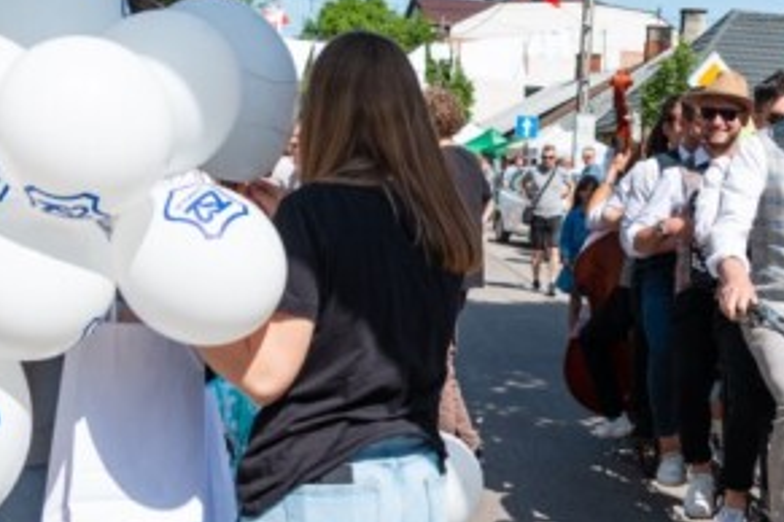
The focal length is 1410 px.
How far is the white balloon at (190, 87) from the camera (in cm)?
260.5
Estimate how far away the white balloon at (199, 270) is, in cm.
238.3
